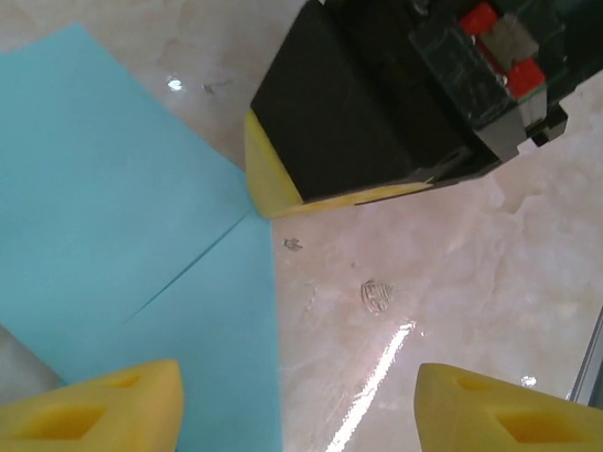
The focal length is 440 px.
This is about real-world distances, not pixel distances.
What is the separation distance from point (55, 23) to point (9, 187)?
0.249ft

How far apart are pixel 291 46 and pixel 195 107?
78 millimetres

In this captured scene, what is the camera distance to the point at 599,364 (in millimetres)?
215

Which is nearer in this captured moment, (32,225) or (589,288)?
(32,225)

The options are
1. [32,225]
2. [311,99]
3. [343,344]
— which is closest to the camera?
[311,99]

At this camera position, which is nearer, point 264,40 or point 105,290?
point 105,290

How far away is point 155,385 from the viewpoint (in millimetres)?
78

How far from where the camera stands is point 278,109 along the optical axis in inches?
5.02

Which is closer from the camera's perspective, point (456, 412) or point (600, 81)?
point (456, 412)

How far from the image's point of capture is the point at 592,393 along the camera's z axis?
209mm

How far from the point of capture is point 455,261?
0.676 ft

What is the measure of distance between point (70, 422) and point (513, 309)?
0.20 meters

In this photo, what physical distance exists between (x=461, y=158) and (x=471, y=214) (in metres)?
0.11

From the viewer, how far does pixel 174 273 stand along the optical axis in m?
0.16

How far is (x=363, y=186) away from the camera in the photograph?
0.12 meters

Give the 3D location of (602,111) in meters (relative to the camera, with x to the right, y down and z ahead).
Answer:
(0.198, -0.075, 0.284)

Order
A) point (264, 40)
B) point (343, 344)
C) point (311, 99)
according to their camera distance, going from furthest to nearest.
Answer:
point (264, 40), point (343, 344), point (311, 99)

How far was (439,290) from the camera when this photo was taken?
0.649 feet

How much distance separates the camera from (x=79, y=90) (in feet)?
0.57

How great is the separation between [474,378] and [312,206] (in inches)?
2.85

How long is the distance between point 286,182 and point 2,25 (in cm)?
14.0

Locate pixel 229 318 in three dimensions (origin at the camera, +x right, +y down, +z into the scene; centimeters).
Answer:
(-2.7, 3.5, 16.4)

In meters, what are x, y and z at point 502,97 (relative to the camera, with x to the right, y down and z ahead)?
(0.041, -0.027, 0.090)
